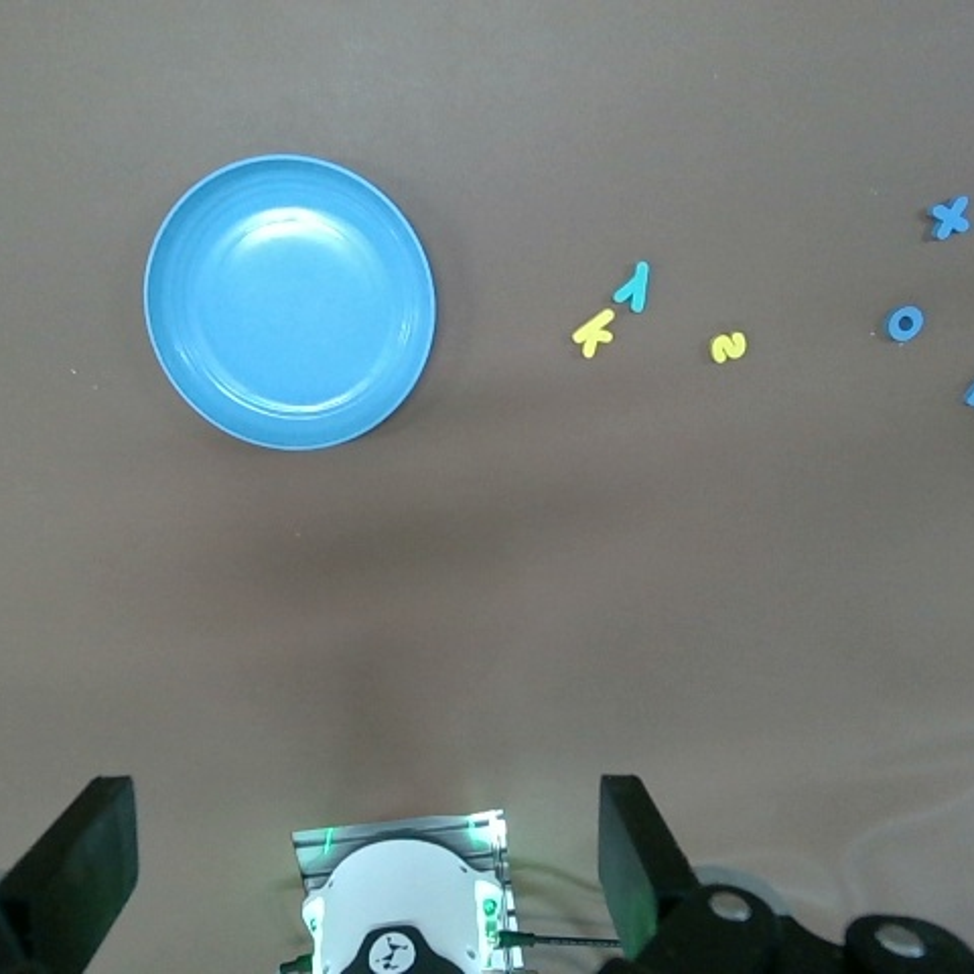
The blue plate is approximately 0.200 m in width.
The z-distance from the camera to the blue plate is 0.553 m.
